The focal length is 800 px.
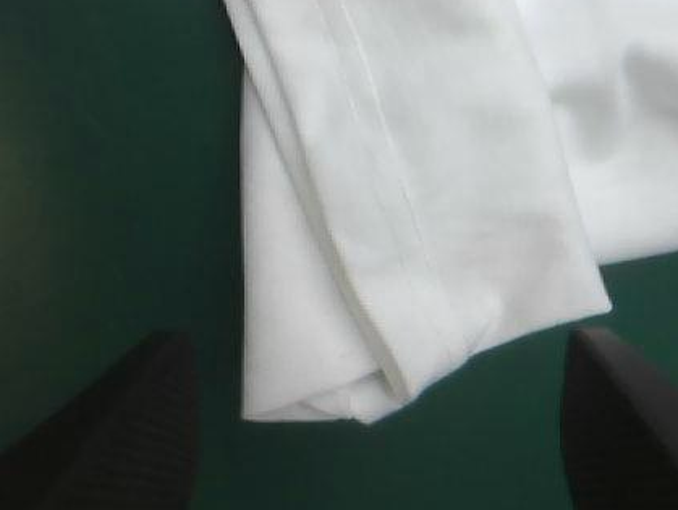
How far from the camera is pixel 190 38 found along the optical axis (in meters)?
0.195

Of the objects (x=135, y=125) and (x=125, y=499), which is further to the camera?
(x=135, y=125)

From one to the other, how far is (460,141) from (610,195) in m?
0.049

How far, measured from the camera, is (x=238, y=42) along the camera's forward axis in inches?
7.69

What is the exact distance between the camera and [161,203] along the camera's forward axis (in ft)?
0.683

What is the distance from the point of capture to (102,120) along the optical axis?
0.199m

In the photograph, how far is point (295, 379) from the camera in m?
0.199

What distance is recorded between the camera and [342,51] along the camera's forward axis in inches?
7.49

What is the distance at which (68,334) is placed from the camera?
0.217 metres

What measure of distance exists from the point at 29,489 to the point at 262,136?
0.126 m

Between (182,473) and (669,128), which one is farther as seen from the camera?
(669,128)

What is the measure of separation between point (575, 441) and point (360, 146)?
10.1 centimetres

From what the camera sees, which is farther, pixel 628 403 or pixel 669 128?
pixel 669 128

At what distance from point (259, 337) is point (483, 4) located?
0.098m

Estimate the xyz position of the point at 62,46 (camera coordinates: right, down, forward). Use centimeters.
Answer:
(-6.6, -5.0, 19.3)

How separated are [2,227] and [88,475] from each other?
14.0 centimetres

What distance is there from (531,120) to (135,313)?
0.377ft

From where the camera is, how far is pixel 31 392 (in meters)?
0.222

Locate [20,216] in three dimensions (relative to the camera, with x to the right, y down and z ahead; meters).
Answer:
(-0.080, -0.010, 0.206)

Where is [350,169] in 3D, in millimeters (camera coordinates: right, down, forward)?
(3, -21, 196)

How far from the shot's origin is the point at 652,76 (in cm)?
20.3
